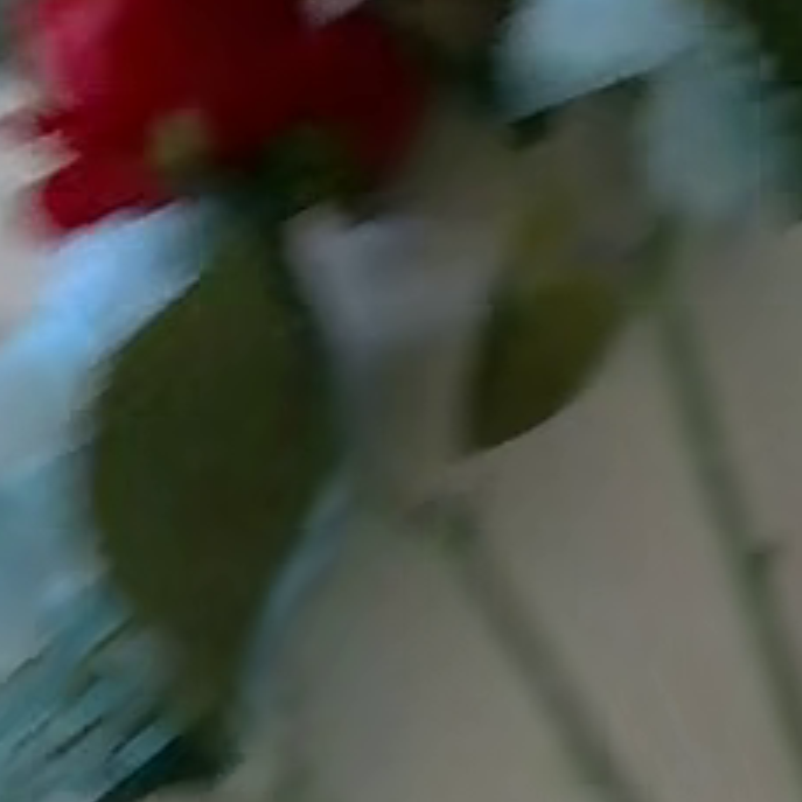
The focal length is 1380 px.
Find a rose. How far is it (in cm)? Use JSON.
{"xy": [134, 12], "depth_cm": 26.5}
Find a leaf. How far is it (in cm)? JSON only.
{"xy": [208, 446], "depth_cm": 27.9}
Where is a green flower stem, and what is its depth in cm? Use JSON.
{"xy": [747, 555], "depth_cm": 28.2}
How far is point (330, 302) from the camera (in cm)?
33.0
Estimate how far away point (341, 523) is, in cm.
33.4
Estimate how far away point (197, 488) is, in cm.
28.1
